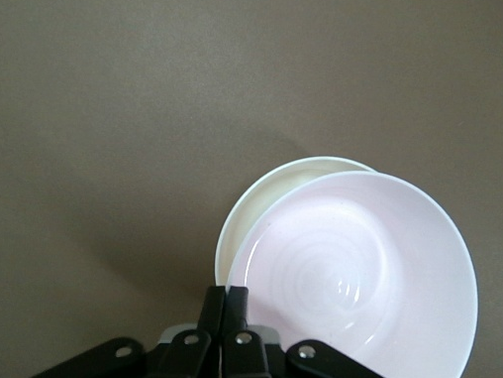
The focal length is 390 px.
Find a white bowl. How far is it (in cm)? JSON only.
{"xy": [356, 264], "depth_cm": 20.2}
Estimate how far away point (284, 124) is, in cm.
25.2
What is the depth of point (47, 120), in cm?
23.5
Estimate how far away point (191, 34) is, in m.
0.244
